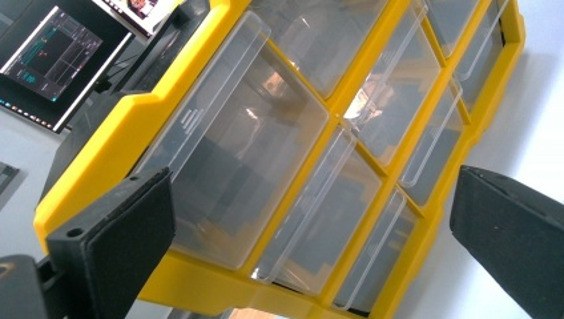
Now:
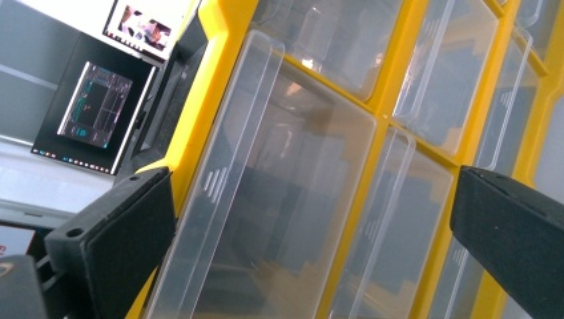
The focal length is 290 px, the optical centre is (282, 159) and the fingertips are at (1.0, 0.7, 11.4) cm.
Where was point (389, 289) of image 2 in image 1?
[309, 270]
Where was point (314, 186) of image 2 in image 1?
[266, 162]
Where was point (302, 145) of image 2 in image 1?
[262, 126]
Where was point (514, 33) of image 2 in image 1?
[450, 83]
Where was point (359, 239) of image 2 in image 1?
[293, 211]
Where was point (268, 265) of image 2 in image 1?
[210, 224]
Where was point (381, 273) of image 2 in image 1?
[305, 250]
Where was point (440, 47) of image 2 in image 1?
[391, 75]
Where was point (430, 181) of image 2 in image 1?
[363, 182]
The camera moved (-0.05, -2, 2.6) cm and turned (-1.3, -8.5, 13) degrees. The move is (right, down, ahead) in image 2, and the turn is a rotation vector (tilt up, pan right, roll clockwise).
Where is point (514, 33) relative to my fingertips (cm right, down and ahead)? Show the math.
Match in image 1: (450, 83)
Lens distortion: small
Without the rotation = (450, 83) rotated by (1.3, 8.5, -13) degrees = (489, 23)
Shift in x = 489 - 514 = -25 px
Pixels from centre = 489 - 282 = 207 px
Depth = (focal length * move right - pixels from centre * move ahead) / shift = (290 * (-0.05) - 207 * 2.6) / (-25) = (-14.5 - 538.2) / (-25) = -552.7 / (-25) = 22.1 cm
Right of the camera ≈ 17.8 cm
Down from the camera ≈ -9.7 cm
From the fingertips = (right, down, depth) - fingertips = (17.8, -9.7, 22.1) - (1.0, 0.7, 11.4) = (16.8, -10.4, 10.7) cm
Is that point where the fingertips would close? no
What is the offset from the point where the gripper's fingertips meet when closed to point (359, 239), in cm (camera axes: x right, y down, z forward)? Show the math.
Match in image 1: (293, 211)
Lens distortion: small
Without the rotation = (293, 211) rotated by (1.3, 8.5, -13) degrees = (347, 196)
Shift in y = 196 - 239 = -43 px
Pixels from centre = 196 - 159 = 37 px
Depth = (focal length * move down - pixels from centre * move ahead) / shift = (290 * (-2) - 37 * 2.6) / (-43) = (-580 - 96.2) / (-43) = -676.2 / (-43) = 15.7 cm
Right of the camera = (x - centre x) * depth / focal length = (359 - 282) * 15.7 / 290 = 4.2 cm
Down from the camera = (y - centre y) * depth / focal length = (239 - 159) * 15.7 / 290 = 4.3 cm
From the fingertips = (right, down, depth) - fingertips = (4.2, 4.3, 15.7) - (1.0, 0.7, 11.4) = (3.2, 3.6, 4.3) cm
Is that point where the fingertips would close? no
